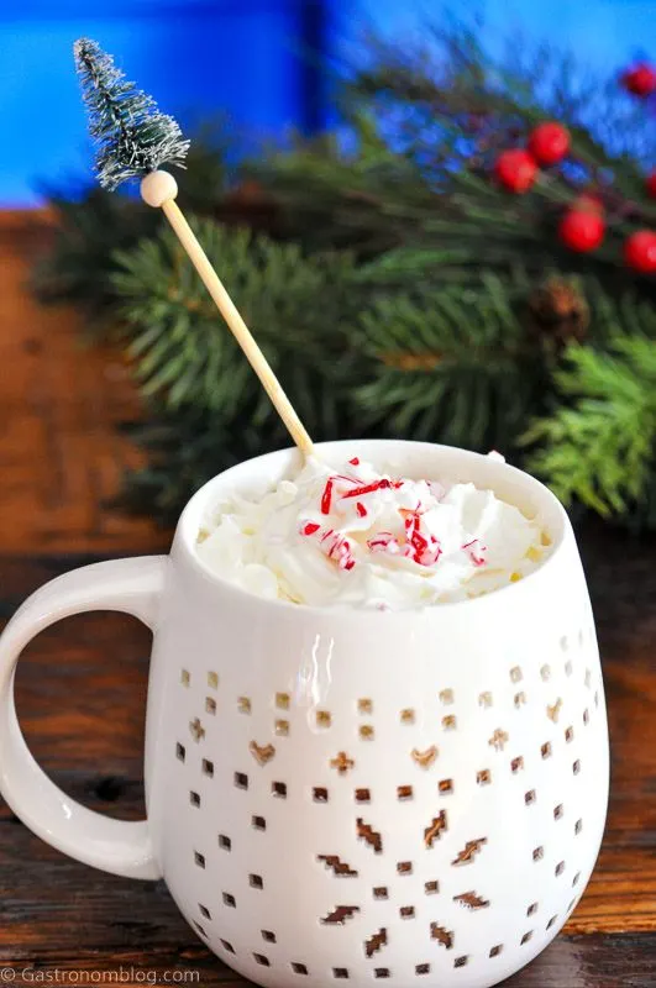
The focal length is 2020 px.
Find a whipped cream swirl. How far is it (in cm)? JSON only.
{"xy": [370, 541], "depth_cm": 42.2}
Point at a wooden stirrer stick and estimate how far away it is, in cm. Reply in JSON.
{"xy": [166, 200], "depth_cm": 42.8}
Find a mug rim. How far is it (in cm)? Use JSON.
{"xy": [361, 446], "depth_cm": 46.2}
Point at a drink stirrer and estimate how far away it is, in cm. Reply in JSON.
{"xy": [143, 157], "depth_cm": 42.2}
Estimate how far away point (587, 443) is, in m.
0.600
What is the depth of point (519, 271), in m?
0.655
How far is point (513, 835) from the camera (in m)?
0.411
